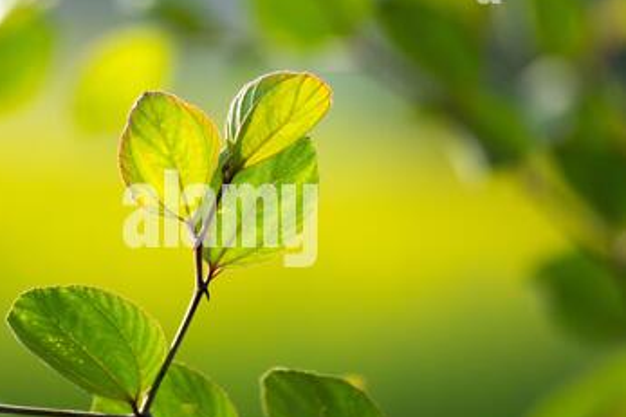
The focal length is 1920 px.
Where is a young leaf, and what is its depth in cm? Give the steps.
Pixel: (92, 340)
Opposite edges: (15, 304), (156, 370)
Apparent size = sqrt((156 - 15)**2 + (370 - 304)**2) = 156 px
Real size ~ 2.8 cm
Depth = focal length * real size / apparent size = 1920 * 2.8 / 156 = 34.5 cm
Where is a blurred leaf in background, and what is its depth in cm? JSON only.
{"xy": [6, 40], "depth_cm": 57.8}
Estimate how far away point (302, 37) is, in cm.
61.4
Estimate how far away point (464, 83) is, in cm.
57.2
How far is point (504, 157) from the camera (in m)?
0.56
